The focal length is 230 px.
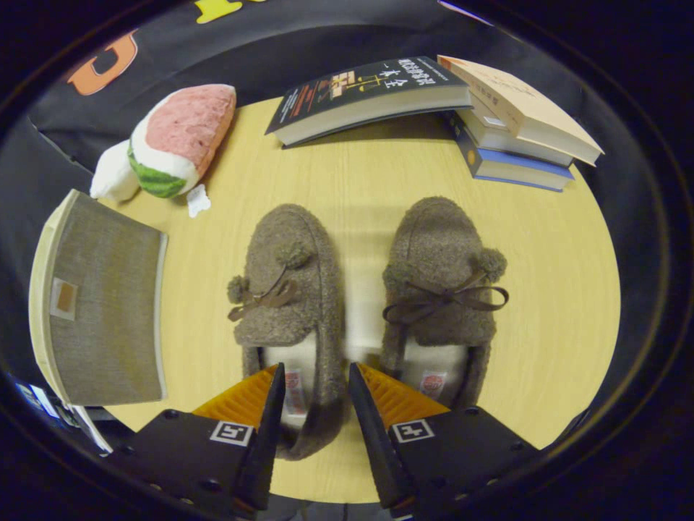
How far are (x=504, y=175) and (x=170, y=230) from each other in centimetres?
46.5

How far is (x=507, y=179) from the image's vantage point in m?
0.23

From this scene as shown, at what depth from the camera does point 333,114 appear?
0.22 metres

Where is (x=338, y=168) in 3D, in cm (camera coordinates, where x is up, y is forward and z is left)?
(12.8, 26.5, 0.8)

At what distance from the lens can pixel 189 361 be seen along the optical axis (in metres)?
0.20

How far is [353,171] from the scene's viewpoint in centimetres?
26.0

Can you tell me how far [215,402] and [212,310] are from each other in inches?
6.47

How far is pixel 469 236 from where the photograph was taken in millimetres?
144

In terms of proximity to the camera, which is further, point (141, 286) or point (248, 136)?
point (248, 136)

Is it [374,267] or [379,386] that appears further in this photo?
[374,267]

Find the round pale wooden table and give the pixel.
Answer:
(546, 304)

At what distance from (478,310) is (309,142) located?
309mm

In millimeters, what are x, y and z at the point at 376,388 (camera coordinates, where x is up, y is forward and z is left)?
(-79, 107, -18)

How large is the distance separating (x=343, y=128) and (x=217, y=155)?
0.755 feet

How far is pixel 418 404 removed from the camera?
86mm

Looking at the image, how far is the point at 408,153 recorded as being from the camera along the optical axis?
0.26 meters

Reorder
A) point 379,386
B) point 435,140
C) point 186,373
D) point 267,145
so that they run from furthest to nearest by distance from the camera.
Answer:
1. point 267,145
2. point 435,140
3. point 186,373
4. point 379,386

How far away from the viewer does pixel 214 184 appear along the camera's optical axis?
28.8 centimetres
